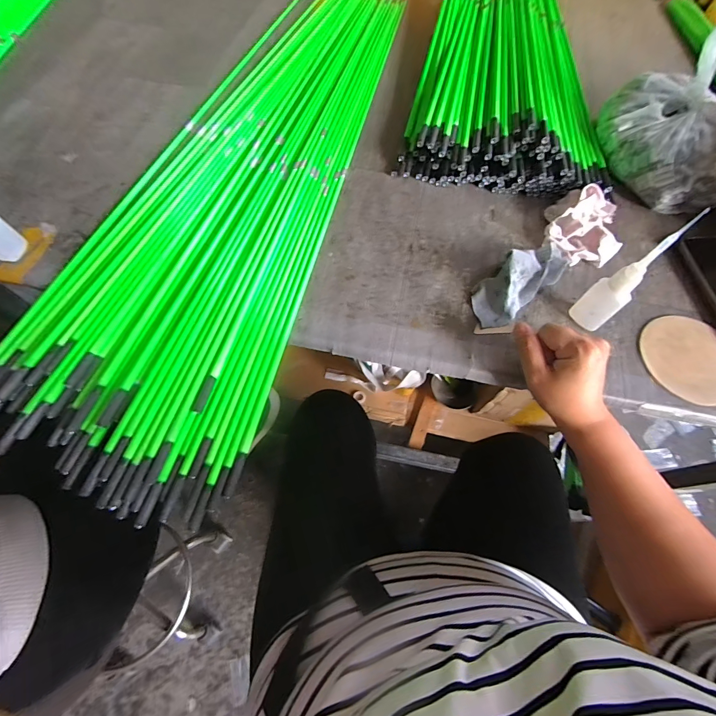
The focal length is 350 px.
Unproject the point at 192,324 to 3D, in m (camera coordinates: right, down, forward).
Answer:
(-0.177, -0.034, 0.381)

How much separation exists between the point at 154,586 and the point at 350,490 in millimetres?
820

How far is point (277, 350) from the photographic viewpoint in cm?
37.4

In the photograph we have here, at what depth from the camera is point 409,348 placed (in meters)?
0.38

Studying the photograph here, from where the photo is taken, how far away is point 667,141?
45.6cm

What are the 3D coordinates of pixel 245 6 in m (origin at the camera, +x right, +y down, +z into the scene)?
(-0.211, -0.656, 0.705)

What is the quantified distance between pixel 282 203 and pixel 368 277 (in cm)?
15.5

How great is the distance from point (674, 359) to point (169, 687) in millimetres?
1263

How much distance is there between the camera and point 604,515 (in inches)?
12.32

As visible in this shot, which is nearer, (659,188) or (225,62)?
(659,188)

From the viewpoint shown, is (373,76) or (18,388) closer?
(18,388)

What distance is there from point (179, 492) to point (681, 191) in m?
0.67

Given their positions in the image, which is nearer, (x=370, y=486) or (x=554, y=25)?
(x=370, y=486)

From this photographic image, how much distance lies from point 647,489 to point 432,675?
0.24 m

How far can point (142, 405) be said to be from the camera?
338mm

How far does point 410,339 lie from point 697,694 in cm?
31.5

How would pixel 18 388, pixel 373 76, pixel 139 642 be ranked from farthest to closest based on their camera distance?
pixel 139 642 > pixel 373 76 > pixel 18 388

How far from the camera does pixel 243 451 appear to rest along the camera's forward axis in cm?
32.1

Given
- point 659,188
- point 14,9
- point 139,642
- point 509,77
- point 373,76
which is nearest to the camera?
point 659,188

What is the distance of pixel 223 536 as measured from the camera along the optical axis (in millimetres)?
976

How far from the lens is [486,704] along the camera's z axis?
173 mm

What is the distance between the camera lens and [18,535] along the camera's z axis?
430 mm

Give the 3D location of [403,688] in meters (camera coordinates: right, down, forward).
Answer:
(0.026, 0.189, 0.189)
